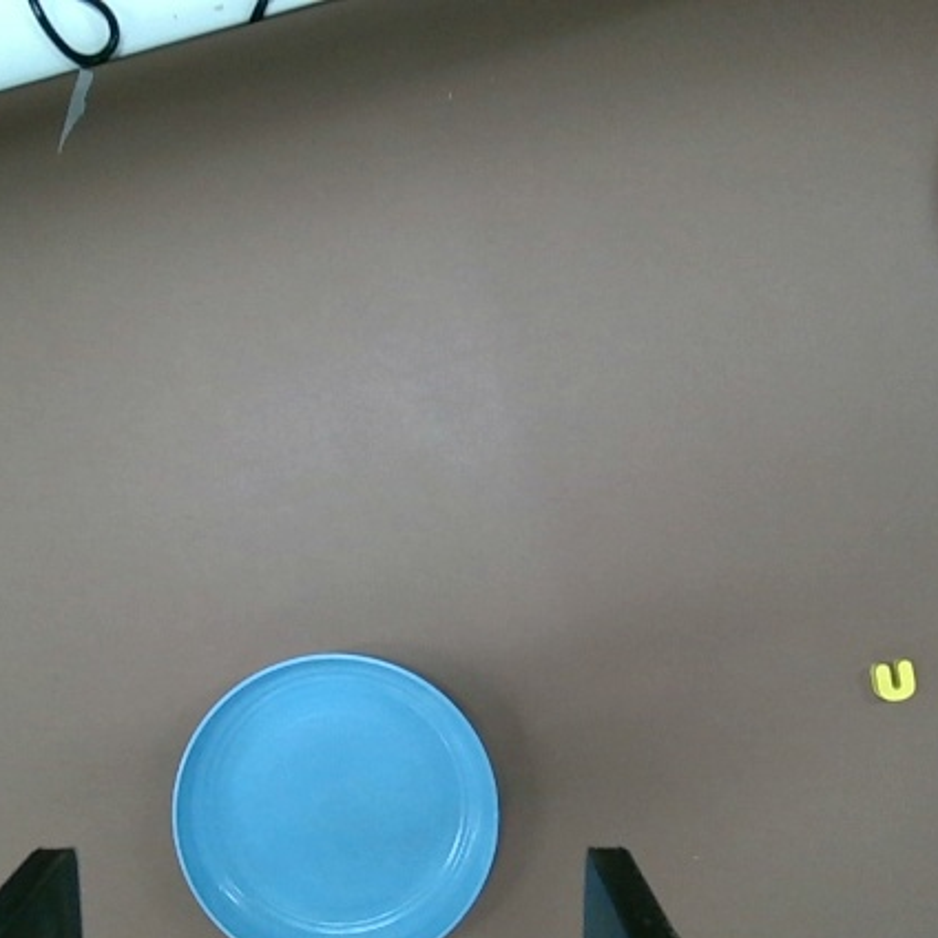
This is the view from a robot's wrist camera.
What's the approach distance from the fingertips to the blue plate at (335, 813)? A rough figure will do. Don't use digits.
Three hundred sixty-two millimetres.
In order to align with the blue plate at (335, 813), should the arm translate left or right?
Left.
